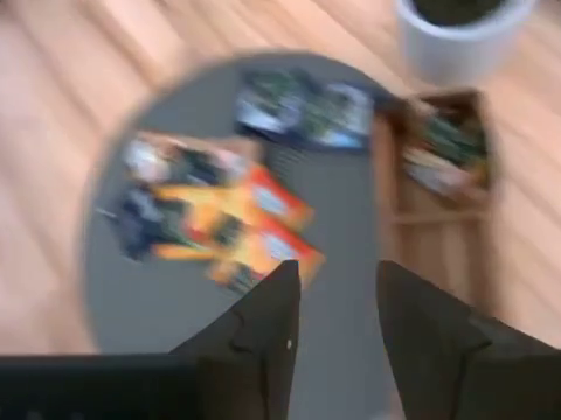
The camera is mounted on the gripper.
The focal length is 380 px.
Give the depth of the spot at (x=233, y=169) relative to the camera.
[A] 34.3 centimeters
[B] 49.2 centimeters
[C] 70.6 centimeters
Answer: [A]
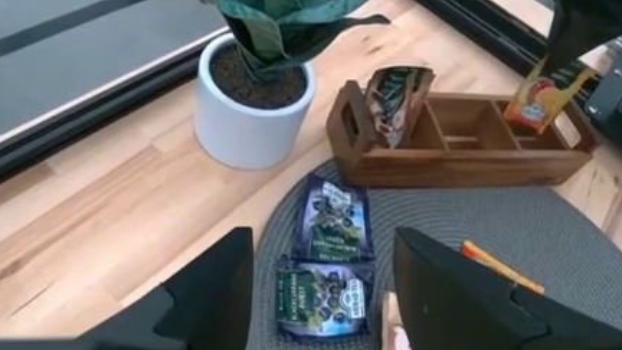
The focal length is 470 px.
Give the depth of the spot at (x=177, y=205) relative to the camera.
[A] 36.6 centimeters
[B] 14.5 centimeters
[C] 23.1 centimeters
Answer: [A]
